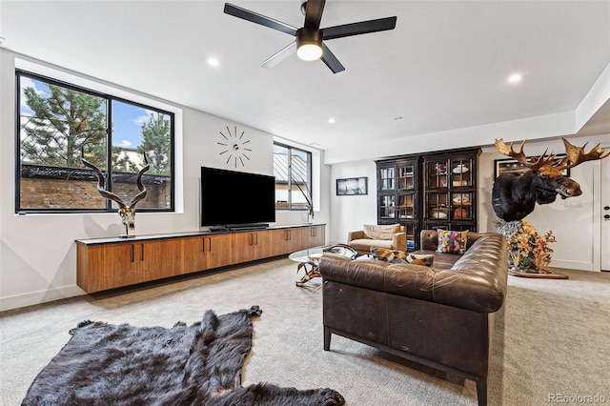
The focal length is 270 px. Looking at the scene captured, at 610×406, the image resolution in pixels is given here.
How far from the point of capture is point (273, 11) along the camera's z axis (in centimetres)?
230

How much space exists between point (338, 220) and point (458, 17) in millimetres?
5744

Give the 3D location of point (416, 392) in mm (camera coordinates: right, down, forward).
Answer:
(661, 1127, 1584)

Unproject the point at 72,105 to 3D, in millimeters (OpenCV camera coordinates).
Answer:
(-3071, -1293, 3520)

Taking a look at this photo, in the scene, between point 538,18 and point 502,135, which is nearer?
point 538,18

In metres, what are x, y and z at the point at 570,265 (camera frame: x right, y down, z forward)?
(4.79, 1.13, 4.80)

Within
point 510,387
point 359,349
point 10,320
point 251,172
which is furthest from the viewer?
point 251,172

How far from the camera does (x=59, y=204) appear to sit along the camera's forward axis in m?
3.35

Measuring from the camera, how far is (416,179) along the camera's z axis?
592 cm

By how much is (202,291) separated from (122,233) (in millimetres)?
1472

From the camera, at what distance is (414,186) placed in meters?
5.96

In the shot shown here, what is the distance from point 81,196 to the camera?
3.53 metres

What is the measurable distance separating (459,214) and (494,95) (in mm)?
2412

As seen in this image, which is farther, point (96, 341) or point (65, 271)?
point (65, 271)

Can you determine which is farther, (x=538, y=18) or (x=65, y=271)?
(x=65, y=271)

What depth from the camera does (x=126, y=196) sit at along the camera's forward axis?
3.94 metres

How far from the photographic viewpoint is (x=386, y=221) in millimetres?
6391

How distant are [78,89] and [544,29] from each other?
5.36m

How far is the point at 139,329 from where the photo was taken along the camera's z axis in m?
2.35

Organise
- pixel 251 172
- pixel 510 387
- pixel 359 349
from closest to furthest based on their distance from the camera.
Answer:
pixel 510 387 < pixel 359 349 < pixel 251 172

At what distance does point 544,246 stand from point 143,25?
6.09 m

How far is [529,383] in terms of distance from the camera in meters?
1.67

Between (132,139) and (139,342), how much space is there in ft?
10.3
